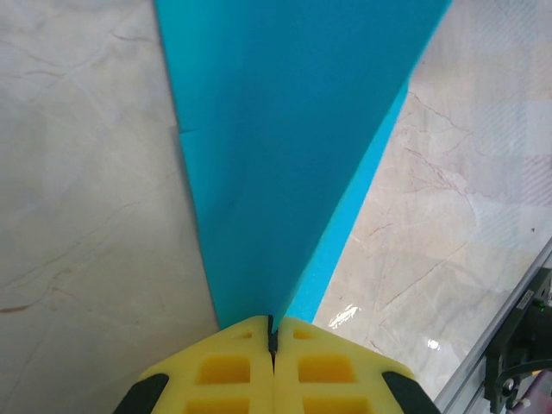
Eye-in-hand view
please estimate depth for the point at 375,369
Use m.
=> 0.06
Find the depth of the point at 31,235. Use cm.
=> 6
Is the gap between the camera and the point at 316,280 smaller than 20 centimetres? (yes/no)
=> yes
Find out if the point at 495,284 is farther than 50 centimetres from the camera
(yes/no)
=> no
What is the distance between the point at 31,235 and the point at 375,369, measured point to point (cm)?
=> 7
